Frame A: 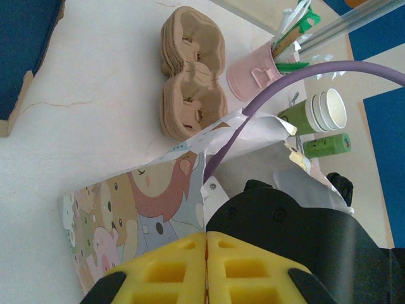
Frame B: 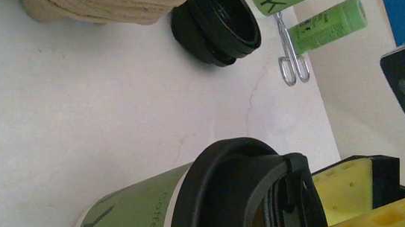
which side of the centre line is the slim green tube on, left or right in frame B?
right

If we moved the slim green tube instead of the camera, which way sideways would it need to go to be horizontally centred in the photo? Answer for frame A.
left

